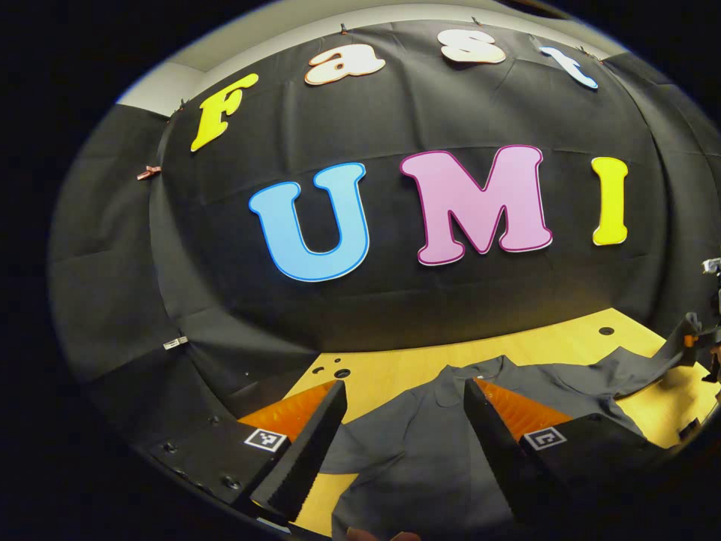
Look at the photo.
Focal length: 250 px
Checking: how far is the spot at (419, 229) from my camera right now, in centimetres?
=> 55.8cm
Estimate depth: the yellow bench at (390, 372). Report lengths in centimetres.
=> 64.6cm
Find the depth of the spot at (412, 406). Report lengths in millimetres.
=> 463mm
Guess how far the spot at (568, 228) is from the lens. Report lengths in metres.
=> 0.438m
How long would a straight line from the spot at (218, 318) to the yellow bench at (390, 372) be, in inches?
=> 25.0in
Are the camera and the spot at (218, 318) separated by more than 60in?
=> No
